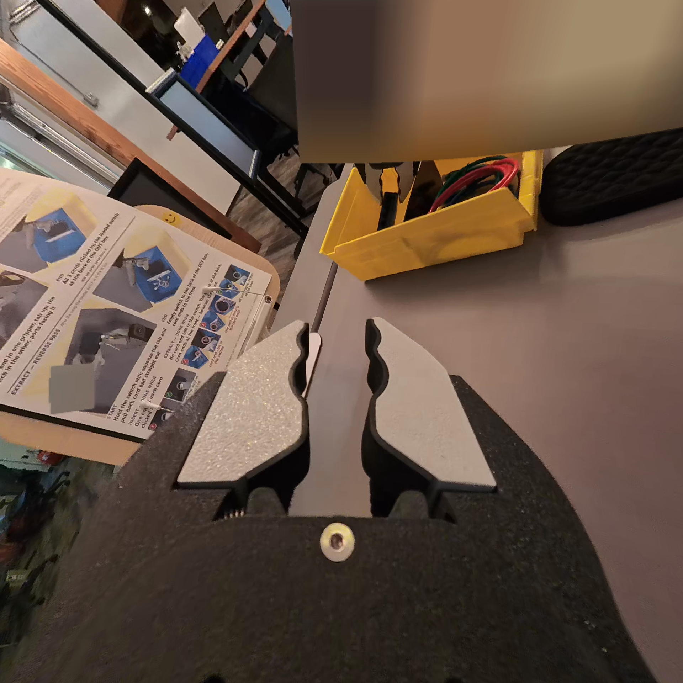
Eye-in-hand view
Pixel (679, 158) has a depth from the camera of 11 inches.
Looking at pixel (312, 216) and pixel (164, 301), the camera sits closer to pixel (164, 301).
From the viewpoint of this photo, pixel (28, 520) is 163 inches away.
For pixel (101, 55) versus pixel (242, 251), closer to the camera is pixel (242, 251).
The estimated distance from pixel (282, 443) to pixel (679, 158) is 18 inches.
